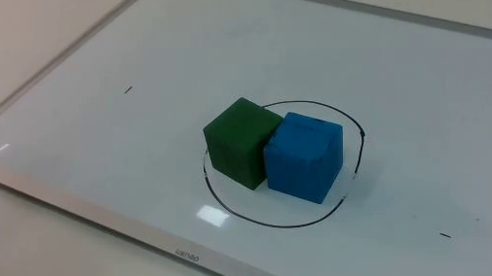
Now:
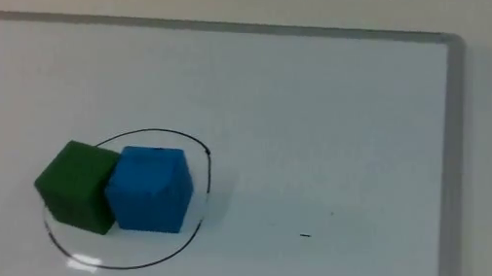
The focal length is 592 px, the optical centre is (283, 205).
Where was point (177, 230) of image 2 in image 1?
[320, 201]
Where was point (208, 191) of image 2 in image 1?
[356, 171]
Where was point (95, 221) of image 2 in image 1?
[249, 175]
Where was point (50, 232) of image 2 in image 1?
[206, 177]
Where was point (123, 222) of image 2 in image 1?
[272, 182]
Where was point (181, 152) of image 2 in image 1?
[340, 127]
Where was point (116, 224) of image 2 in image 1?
[265, 183]
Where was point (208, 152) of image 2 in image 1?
[362, 133]
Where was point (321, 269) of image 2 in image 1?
[455, 271]
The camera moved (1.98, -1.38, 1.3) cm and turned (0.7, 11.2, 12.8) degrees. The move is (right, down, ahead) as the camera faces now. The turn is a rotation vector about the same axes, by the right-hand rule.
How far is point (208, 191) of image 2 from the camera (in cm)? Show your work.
Match in image 1: (356, 171)
Lens distortion: small
With the camera's turn undone = (356, 171) rotated by (-0.7, -11.2, -12.8) degrees = (232, 176)
Parallax in x = 232 - 208 = 24 px
Pixels from centre = 232 - 283 = -51 px
Depth = (focal length * move right - pixels from centre * move ahead) / parallax = (592 * 1.98 - (-51) * 1.3) / 24 = (1172.16 - (-66.3)) / 24 = 1238.46 / 24 = 51.6 cm
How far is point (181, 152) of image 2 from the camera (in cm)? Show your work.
Match in image 1: (340, 127)
Lens distortion: small
With the camera's turn undone = (340, 127) rotated by (-0.7, -11.2, -12.8) degrees = (207, 136)
Parallax in x = 207 - 181 = 26 px
Pixels from centre = 207 - 283 = -76 px
Depth = (focal length * move right - pixels from centre * move ahead) / parallax = (592 * 1.98 - (-76) * 1.3) / 26 = (1172.16 - (-98.8)) / 26 = 1270.96 / 26 = 48.9 cm
